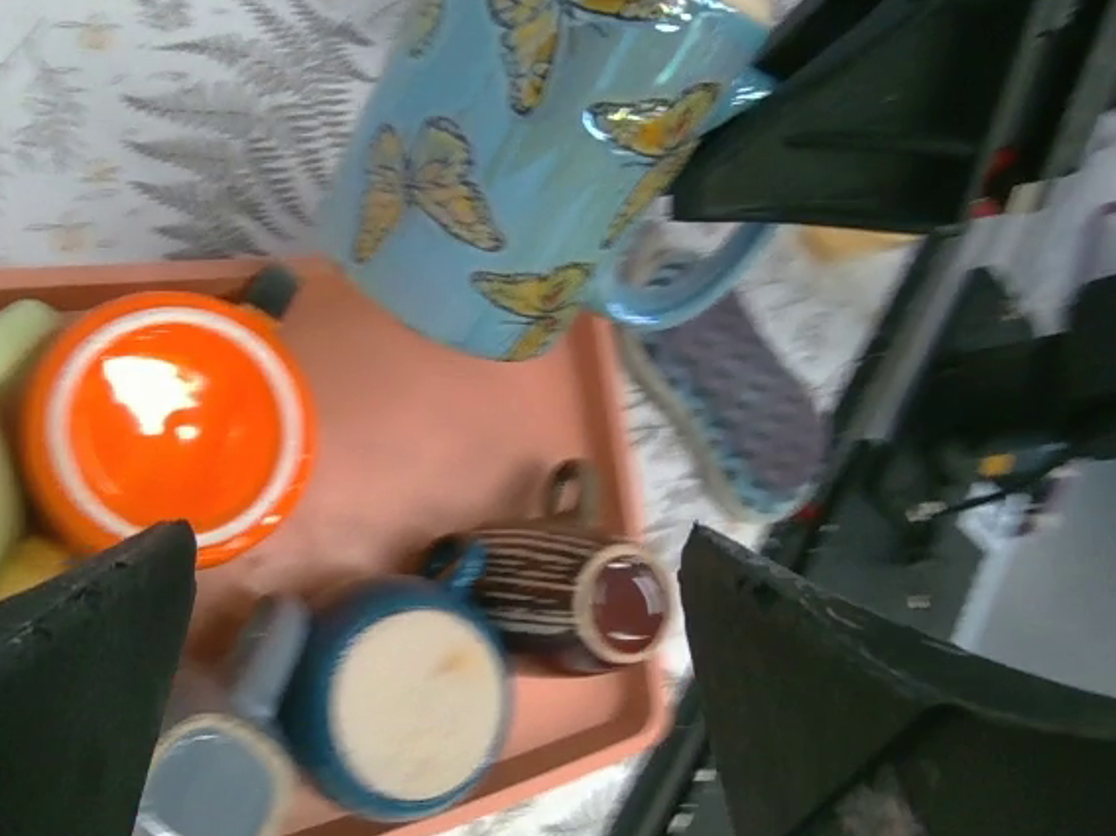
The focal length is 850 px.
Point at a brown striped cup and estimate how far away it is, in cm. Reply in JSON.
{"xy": [569, 589], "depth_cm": 29.2}
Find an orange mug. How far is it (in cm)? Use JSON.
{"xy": [170, 421], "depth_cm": 24.3}
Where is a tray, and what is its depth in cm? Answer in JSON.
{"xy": [435, 414], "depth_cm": 37.2}
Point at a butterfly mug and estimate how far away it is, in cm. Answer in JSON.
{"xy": [569, 63], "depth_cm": 19.0}
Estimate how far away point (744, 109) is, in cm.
23.6
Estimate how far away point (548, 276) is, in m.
0.229
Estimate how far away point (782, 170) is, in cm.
23.6
